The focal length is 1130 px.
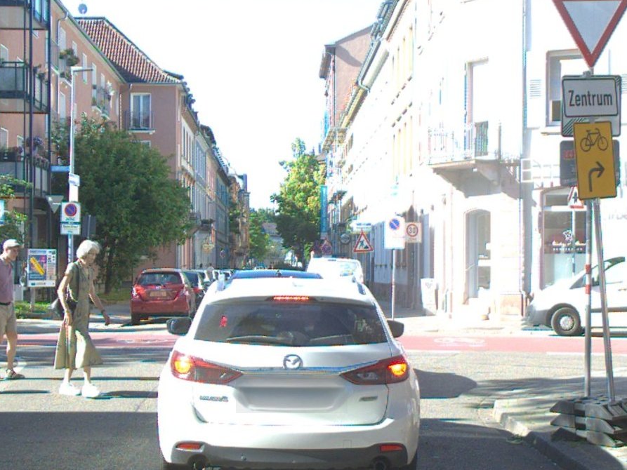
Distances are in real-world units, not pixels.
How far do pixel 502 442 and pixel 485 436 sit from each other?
483 mm

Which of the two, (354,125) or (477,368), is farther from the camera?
(354,125)

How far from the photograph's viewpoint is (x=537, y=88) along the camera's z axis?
31.1m

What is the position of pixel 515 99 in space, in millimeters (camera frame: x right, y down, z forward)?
(5571, -3536, 31342)

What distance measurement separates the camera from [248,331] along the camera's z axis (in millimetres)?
7653

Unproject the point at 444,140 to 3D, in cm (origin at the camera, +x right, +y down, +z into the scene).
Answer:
(409, -280, 3539)

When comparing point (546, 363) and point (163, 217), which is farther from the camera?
point (163, 217)

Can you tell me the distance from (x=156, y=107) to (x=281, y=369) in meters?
65.0

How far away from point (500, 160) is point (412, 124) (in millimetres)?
13379

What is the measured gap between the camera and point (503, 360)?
18.3 m

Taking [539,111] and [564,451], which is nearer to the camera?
[564,451]

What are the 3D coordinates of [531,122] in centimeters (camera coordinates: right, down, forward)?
(598, -293, 3118)

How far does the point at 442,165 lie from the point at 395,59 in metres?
18.5

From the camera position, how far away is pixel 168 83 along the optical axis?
232ft

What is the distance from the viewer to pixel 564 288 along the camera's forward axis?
25.7 m

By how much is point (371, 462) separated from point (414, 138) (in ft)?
115

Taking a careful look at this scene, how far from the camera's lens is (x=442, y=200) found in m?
35.6

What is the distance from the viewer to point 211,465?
722 cm

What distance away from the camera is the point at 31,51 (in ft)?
149

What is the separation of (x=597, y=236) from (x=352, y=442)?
24.6m

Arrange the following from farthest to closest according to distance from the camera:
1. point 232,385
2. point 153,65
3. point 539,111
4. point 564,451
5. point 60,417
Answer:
point 153,65, point 539,111, point 60,417, point 564,451, point 232,385

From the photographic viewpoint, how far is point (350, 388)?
721 centimetres

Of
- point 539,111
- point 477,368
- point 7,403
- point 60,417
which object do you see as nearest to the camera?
point 60,417
